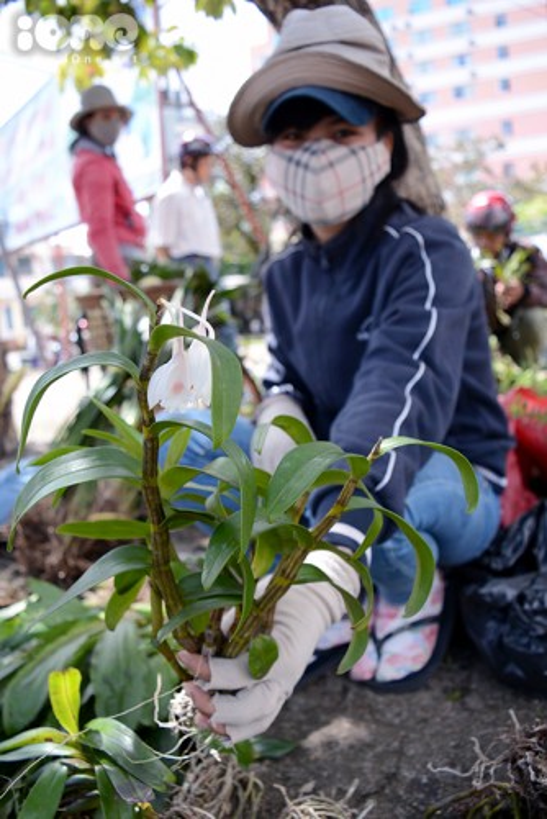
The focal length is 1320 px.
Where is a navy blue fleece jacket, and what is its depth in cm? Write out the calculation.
Pixel: (387, 344)
Edge pixels: (348, 226), (400, 511)
Span in the image = √((400 - 348)² + (511 - 226)²) = 290 px
Actual span ≈ 41.4 cm
Distance from the camera = focal length · actual span / span in the image = 1320 · 41.4 / 290 = 188.4 cm
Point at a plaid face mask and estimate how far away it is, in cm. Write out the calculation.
Pixel: (326, 179)
Edge pixels: (272, 184), (388, 172)
Span in the image = √((388 - 272)² + (184 - 172)²) = 117 px
Actual span ≈ 16.6 cm
Distance from the camera = focal length · actual span / span in the image = 1320 · 16.6 / 117 = 187.3 cm
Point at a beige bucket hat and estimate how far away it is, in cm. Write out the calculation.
Pixel: (320, 64)
Edge pixels: (236, 94), (387, 51)
Span in the image = √((387 - 236)² + (94 - 51)²) = 157 px
Actual span ≈ 22.4 cm
Distance from the camera = focal length · actual span / span in the image = 1320 · 22.4 / 157 = 188.3 cm
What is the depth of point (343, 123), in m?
1.874
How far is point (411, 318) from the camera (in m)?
1.758
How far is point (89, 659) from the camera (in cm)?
172.1
